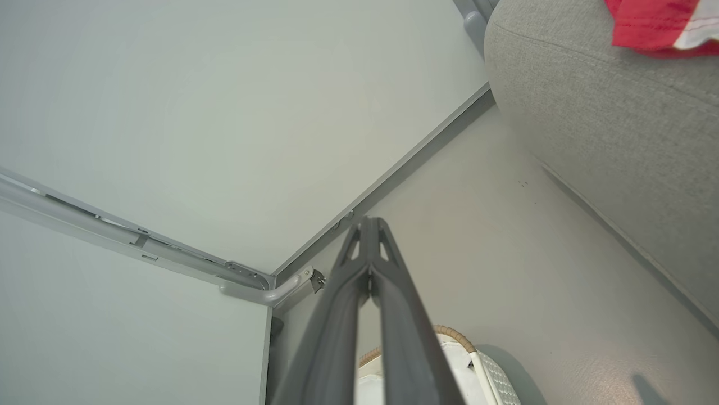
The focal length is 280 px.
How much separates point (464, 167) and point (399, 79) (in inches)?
10.54

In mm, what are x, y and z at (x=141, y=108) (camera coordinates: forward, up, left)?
(572, 244, 474)

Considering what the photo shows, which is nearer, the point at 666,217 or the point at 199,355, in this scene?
the point at 666,217

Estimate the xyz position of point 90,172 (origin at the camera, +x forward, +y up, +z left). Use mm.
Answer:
(646, 121, 670)

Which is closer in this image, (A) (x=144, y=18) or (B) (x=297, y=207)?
(A) (x=144, y=18)

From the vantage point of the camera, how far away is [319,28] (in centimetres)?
54.3

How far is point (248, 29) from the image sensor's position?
519 mm

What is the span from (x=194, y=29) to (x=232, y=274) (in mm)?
718

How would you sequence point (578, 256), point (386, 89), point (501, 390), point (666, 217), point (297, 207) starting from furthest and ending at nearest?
point (297, 207) > point (386, 89) > point (578, 256) > point (501, 390) > point (666, 217)

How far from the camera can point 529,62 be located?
27.7 cm

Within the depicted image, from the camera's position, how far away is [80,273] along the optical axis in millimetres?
602

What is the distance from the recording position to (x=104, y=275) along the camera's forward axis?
0.639 m

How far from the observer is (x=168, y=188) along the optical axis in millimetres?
731

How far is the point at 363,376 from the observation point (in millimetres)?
472

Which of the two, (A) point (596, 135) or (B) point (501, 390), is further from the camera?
(B) point (501, 390)

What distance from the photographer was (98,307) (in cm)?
59.2

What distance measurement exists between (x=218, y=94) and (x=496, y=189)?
2.117ft

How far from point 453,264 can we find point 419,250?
4.25 inches

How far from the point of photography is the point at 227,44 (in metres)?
0.528

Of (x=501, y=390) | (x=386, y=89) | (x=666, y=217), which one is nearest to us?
(x=666, y=217)

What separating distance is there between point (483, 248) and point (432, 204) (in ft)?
0.661

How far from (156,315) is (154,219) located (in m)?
0.291

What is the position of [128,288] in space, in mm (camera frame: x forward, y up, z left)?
(661, -169, 583)
